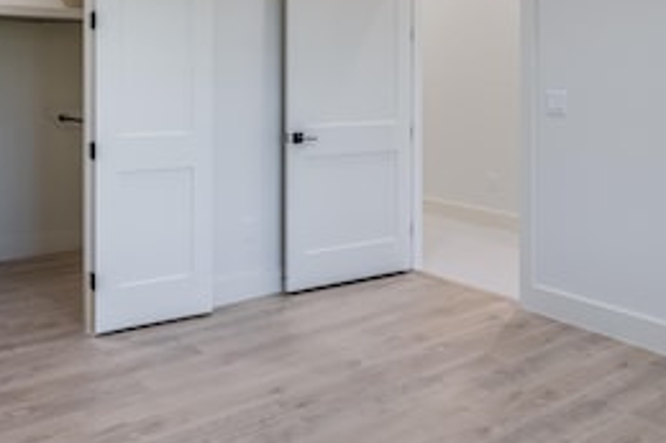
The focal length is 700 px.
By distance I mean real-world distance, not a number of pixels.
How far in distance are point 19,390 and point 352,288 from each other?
1978 millimetres

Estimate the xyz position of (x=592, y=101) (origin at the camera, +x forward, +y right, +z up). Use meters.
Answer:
(3.53, 1.35, 0.63)

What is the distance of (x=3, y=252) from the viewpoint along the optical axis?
5.28m

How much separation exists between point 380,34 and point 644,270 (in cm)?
211

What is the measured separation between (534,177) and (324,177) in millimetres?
1261

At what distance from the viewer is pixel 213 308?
13.5ft

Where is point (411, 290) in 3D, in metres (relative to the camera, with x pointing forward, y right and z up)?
(4.41, 0.49, -0.39)

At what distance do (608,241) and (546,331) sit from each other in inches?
22.0

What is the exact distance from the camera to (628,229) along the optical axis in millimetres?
3488

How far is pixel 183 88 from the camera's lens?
12.3 feet

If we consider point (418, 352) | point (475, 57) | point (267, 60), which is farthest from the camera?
point (475, 57)

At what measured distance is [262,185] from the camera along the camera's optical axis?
4.28m

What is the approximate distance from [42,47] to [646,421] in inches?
183

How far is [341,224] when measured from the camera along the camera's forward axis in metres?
4.46

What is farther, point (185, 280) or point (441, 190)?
point (441, 190)

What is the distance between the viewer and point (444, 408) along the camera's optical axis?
114 inches

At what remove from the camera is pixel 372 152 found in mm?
4512

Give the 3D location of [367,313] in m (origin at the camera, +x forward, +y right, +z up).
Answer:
(4.00, 0.20, -0.47)

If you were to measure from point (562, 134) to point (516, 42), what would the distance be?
2408mm

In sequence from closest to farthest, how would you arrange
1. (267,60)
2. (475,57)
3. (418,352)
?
(418,352) < (267,60) < (475,57)

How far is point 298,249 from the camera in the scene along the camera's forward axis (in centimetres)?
432

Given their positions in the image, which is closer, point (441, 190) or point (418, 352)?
point (418, 352)
